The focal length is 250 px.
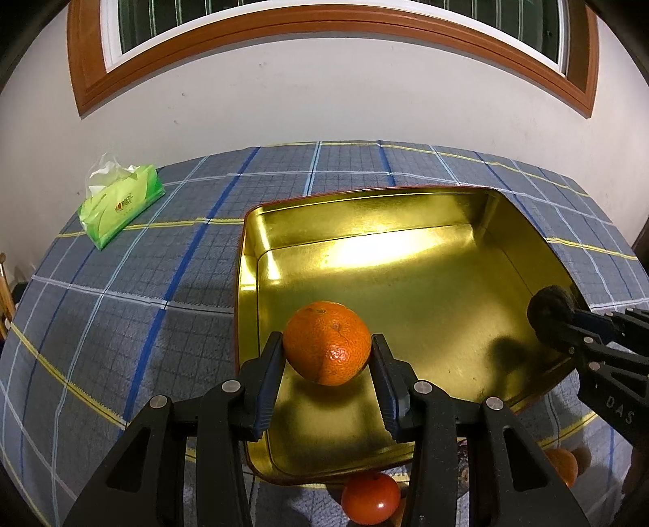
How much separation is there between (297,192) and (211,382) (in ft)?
0.729

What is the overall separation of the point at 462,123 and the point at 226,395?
2.168 feet

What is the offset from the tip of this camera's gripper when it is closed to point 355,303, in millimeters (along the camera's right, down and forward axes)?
(21, -13, 49)

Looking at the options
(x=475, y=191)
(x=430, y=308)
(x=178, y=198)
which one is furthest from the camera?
(x=178, y=198)

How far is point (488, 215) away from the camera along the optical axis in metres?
0.212

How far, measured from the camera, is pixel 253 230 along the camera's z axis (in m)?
0.181

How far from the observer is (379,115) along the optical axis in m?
0.460

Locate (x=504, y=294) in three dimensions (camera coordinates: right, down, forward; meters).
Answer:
(0.157, 0.018, 0.179)

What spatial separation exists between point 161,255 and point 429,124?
22.86 inches

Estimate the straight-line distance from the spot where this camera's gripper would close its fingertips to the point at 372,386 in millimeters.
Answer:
44

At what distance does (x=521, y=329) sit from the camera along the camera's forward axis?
0.156m

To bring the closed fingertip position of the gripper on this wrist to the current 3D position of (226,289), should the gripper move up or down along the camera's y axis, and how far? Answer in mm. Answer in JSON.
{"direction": "up", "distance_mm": 22}

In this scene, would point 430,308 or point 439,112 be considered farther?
point 439,112

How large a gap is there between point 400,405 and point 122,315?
0.239 meters

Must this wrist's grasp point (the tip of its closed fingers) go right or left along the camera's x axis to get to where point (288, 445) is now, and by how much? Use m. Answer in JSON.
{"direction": "left", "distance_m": 0.021}

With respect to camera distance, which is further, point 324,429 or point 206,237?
point 206,237

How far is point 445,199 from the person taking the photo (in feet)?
0.653

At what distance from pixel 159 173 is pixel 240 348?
0.444 m

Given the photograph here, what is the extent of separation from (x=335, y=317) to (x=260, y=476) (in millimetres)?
75

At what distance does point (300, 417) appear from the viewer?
12.8 cm

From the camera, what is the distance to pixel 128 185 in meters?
0.245

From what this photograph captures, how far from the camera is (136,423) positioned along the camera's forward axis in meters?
0.048

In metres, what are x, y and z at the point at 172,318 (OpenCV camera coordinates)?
(-0.125, 0.036, 0.173)

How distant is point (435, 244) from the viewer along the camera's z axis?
8.57 inches

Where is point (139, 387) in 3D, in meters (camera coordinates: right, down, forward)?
(-0.140, 0.084, 0.133)

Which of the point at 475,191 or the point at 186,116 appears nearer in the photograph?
the point at 475,191

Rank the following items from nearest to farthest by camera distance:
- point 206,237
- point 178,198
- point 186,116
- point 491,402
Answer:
point 491,402
point 206,237
point 178,198
point 186,116
